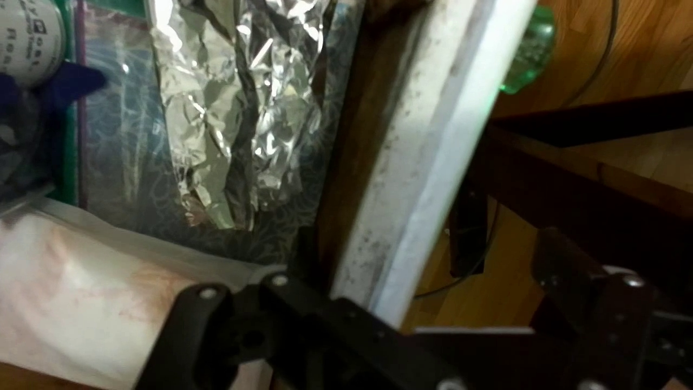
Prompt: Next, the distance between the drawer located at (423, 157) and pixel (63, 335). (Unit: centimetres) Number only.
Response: 20.5

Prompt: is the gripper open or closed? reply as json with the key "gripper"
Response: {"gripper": "open"}

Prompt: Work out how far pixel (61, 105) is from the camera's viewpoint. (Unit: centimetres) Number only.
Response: 18.9

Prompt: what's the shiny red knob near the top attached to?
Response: the knob is actually green, not red, and it's on the front of the drawer.

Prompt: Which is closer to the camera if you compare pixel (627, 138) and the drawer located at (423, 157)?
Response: drawer located at (423, 157)

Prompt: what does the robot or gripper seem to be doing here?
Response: it looks like it's opening or closing a drawer with foil and plastic bags in it.

